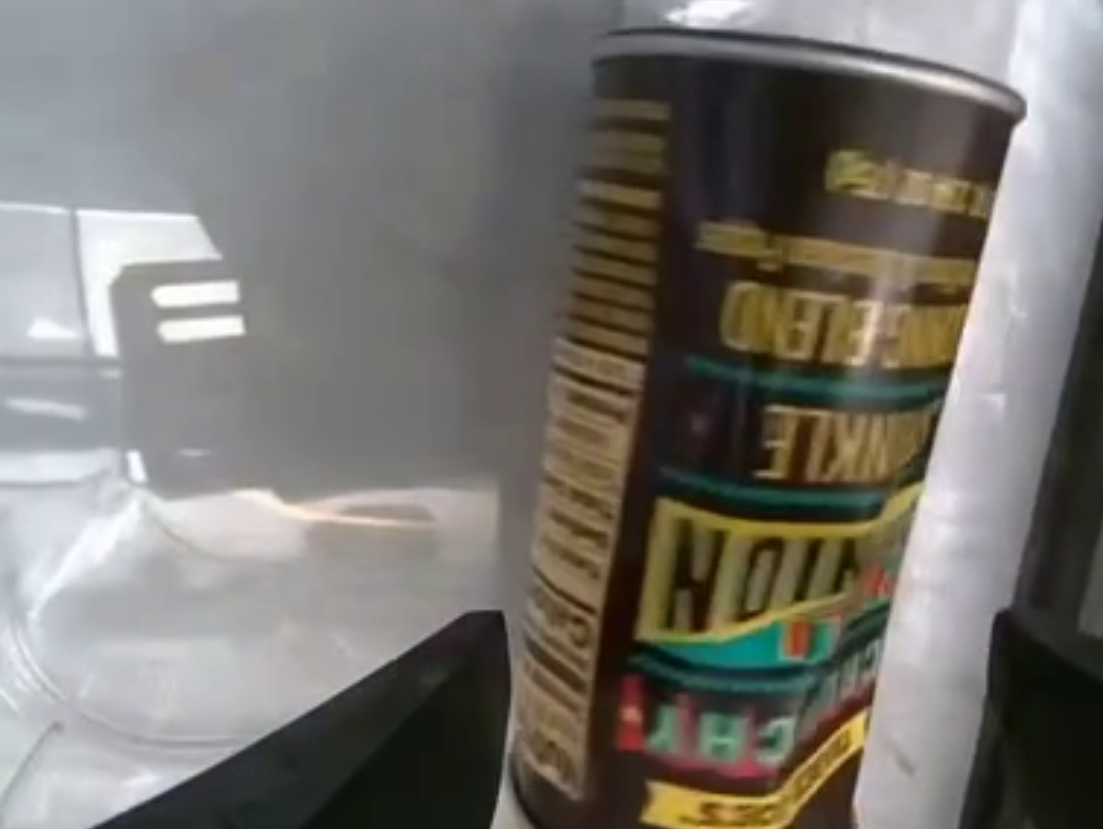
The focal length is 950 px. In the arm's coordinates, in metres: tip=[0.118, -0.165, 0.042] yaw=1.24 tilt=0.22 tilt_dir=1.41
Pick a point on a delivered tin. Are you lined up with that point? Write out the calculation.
Delivered tin: pixel (786, 191)
Going straight down, the gripper lands at: (759, 647)
Error right in the image: about 0.000 m
Error up in the image: about 0.051 m
Image right, in the arm's axes = (cos(yaw), sin(yaw)) = (cos(1.24), sin(1.24)) = (0.325, 0.946)
Image up, in the arm's axes = (-sin(yaw), cos(yaw)) = (-0.946, 0.325)
Move = error right * image right + error up * image up = 0.000 * (0.325, 0.946) + 0.051 * (-0.946, 0.325) = (-0.048, 0.017) m
New position = tip + move = (0.118, -0.165) + (-0.048, 0.017) = (0.070, -0.148) m
Length of the move = sqrt((-0.048)^2 + 0.017^2) = 0.051 m
Lined up (within 0.02 m)? 0.051 >= 0.02, so no
